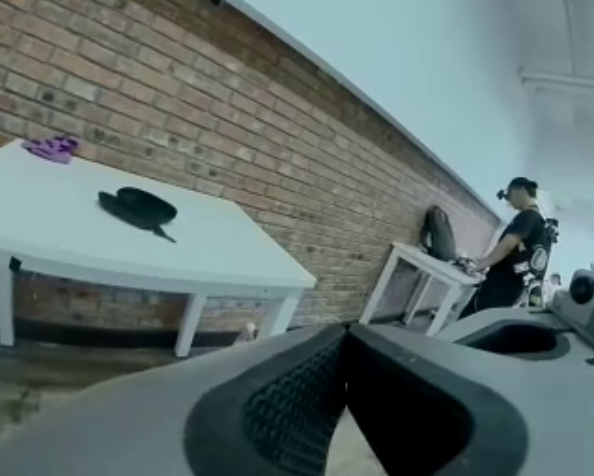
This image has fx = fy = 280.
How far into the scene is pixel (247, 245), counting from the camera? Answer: 79.3 centimeters
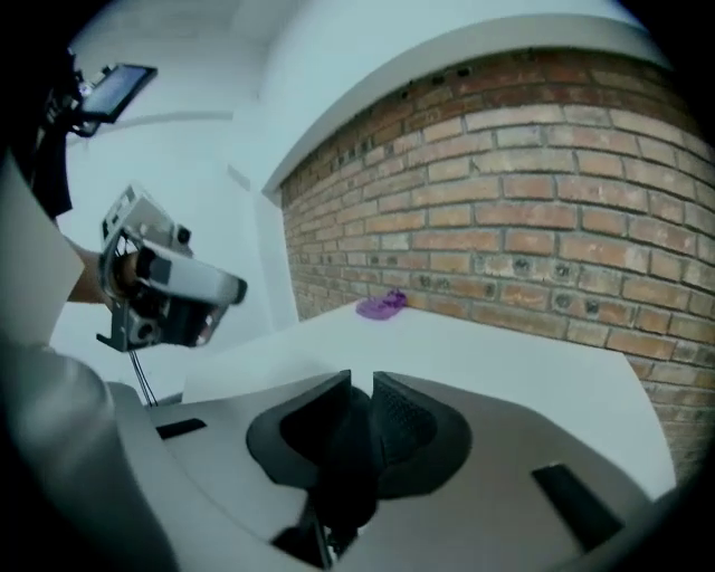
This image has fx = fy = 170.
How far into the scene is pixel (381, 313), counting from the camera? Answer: 47.9 centimeters
